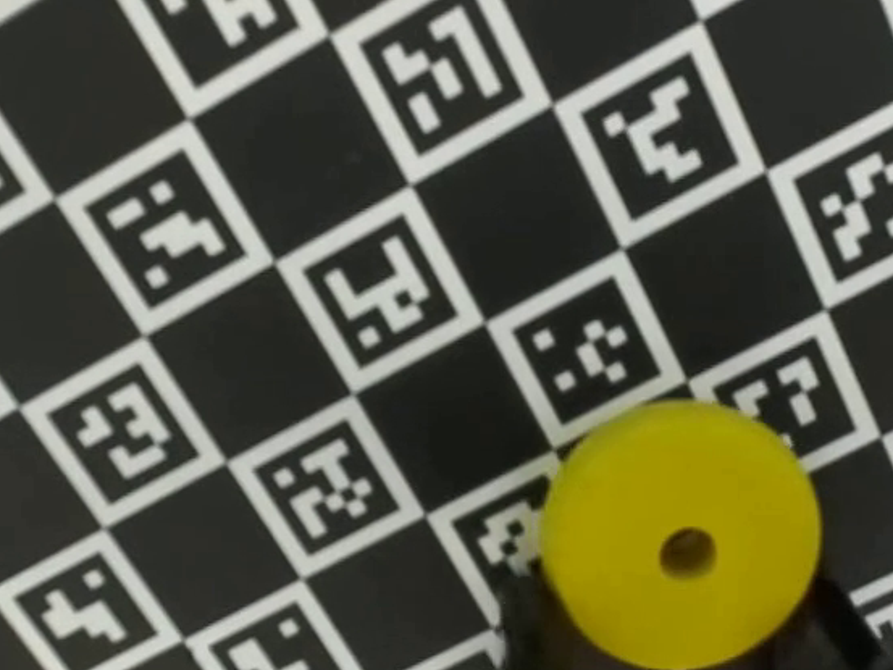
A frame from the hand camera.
1. Keeping the yellow circle where it is, which way must the black-and-white checker board @ (5, 412) be moved to reach it, right or left?
right
2. On screen, is the yellow circle positioned down or up compared with the black-and-white checker board @ (5, 412)?
down
3. Is the yellow circle too wide for fingers limited to a 60 millimetres opening? Answer yes or no.
no
